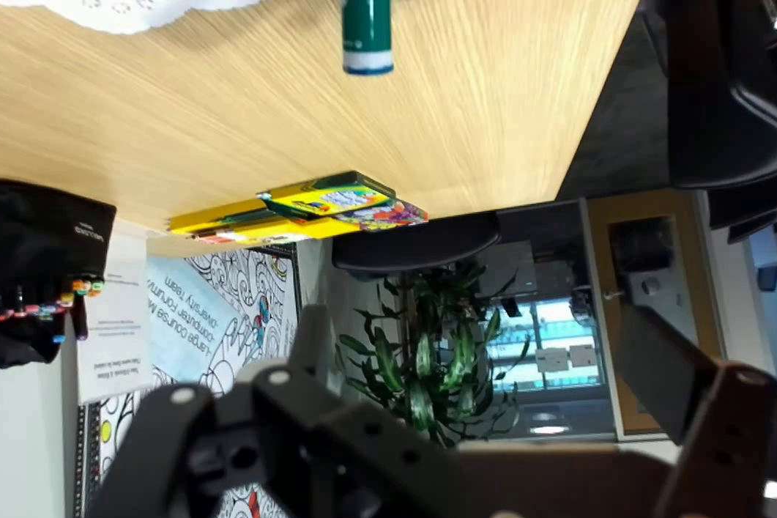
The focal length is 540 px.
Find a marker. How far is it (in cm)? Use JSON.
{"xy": [366, 37], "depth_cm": 19.3}
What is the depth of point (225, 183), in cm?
72.8
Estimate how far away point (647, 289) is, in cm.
444.0
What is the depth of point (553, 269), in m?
4.792
